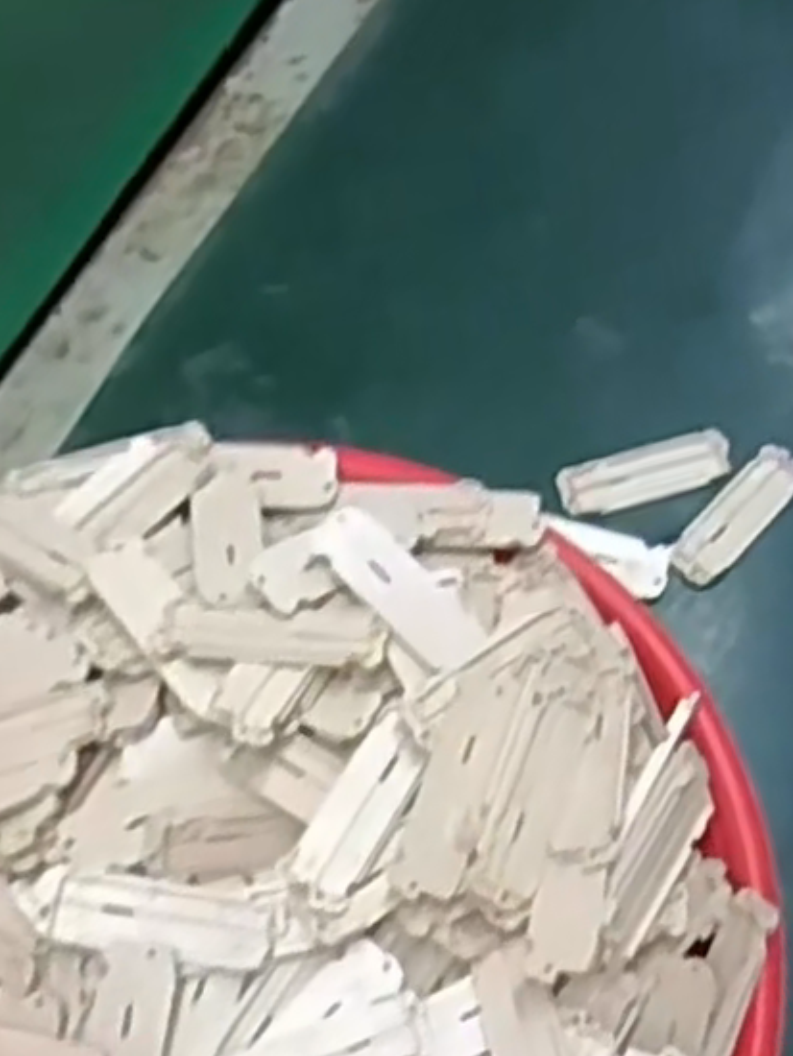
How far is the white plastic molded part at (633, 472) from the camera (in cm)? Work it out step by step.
Edge pixels: (558, 501), (730, 451)
Actual size: about 6.2 cm
Apparent size = sqrt((730 - 558)^2 + (501 - 451)^2) = 179 px
Focal length: about 1290 px
Depth = focal length * actual size / apparent size = 1290 * 6.2 / 179 = 44.7 cm
